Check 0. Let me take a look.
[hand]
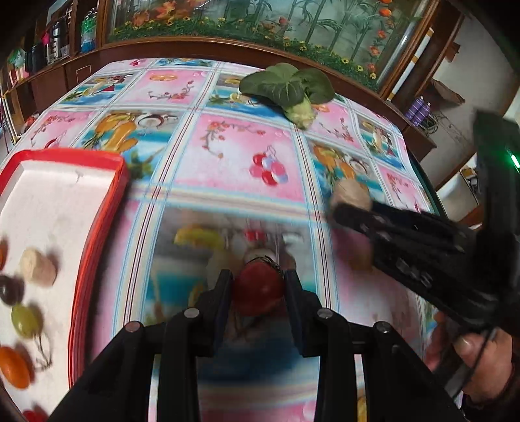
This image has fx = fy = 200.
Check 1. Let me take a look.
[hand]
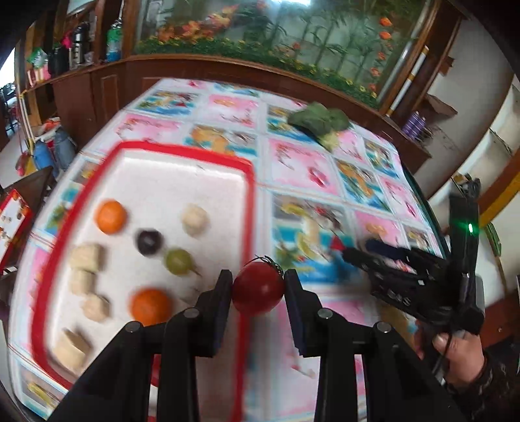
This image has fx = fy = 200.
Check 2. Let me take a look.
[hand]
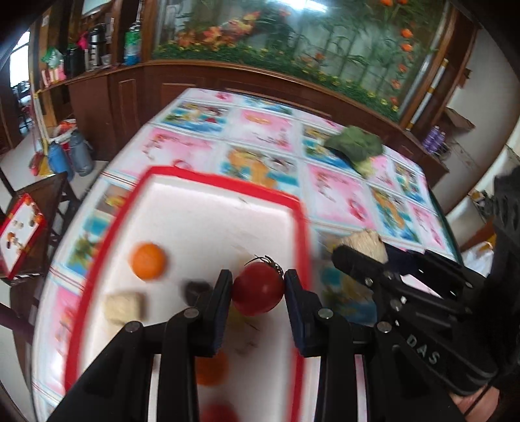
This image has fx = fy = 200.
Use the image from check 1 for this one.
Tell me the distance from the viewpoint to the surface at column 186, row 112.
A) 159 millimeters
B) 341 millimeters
B)
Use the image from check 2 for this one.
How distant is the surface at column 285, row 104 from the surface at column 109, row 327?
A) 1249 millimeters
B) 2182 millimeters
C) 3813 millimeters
A)
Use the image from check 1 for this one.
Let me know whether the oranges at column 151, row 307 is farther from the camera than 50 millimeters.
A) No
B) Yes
B)
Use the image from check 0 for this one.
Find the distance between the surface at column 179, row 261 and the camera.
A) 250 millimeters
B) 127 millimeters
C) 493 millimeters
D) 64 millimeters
B)
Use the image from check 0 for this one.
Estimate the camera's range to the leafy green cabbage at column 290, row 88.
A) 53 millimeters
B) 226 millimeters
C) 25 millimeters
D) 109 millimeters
B)
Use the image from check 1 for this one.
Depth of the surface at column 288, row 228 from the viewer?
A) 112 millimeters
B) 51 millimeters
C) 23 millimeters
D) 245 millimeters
D)
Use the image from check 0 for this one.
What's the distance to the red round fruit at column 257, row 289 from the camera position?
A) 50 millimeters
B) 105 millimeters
B)
